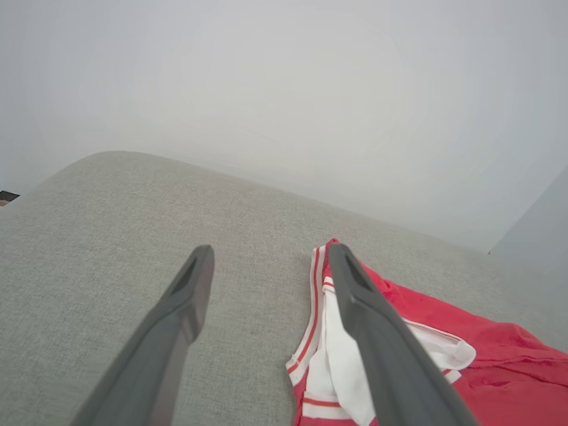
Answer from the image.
Depth reading at the point at column 164, row 322?
(A) 3 cm
(B) 2 cm
(C) 7 cm
-> (C) 7 cm
Depth reading at the point at column 368, row 238?
(A) 384 cm
(B) 86 cm
(C) 41 cm
(D) 182 cm
-> (C) 41 cm
Depth reading at the point at column 290, row 325?
(A) 28 cm
(B) 100 cm
(C) 53 cm
-> (A) 28 cm
Depth reading at the point at column 73, row 292?
(A) 25 cm
(B) 13 cm
-> (A) 25 cm
